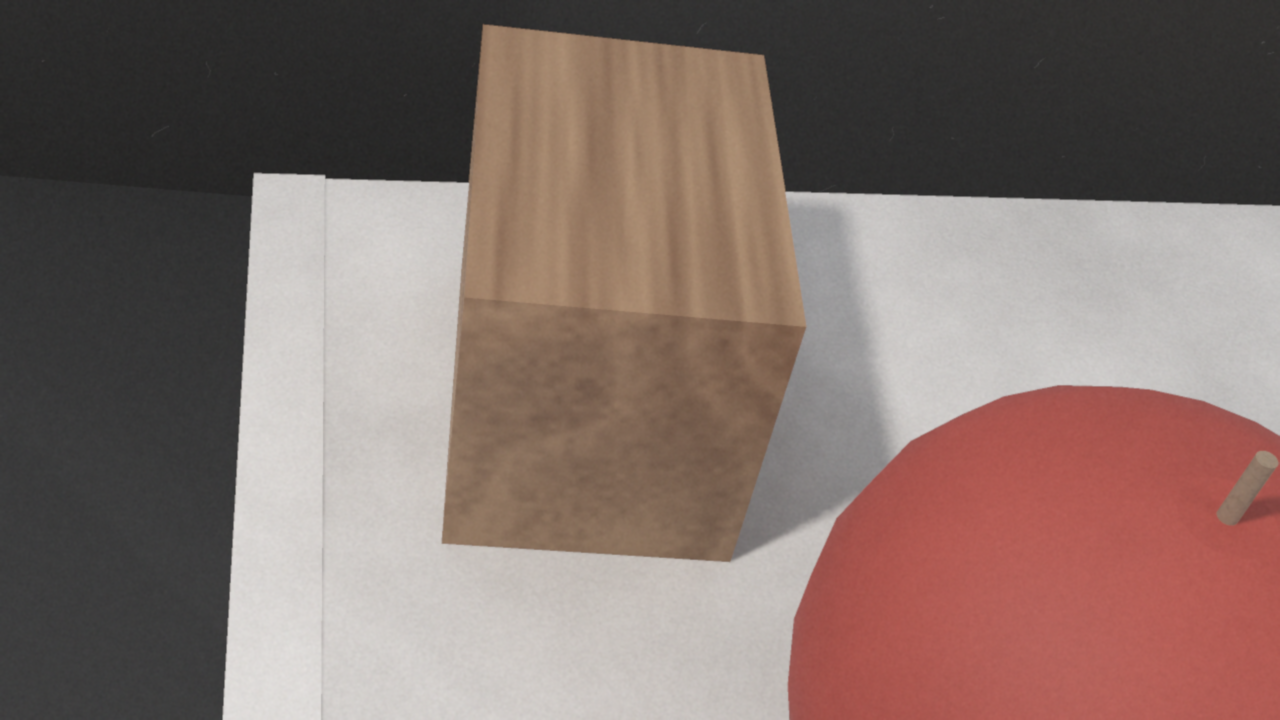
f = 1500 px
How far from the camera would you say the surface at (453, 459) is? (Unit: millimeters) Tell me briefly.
That's 232 mm.
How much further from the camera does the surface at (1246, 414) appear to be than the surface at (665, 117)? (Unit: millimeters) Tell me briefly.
Approximately 55 mm.
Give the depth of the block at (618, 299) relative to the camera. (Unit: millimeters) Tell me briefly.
Somewhere near 211 mm.
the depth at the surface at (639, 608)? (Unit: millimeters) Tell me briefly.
Depth: 244 mm.
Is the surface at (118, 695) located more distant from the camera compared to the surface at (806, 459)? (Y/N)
Y.
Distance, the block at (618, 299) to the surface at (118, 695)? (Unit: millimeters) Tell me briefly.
Looks like 317 mm.
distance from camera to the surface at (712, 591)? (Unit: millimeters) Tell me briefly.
249 mm or so.
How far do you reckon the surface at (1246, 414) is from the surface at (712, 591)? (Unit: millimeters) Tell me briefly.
Looks like 123 mm.
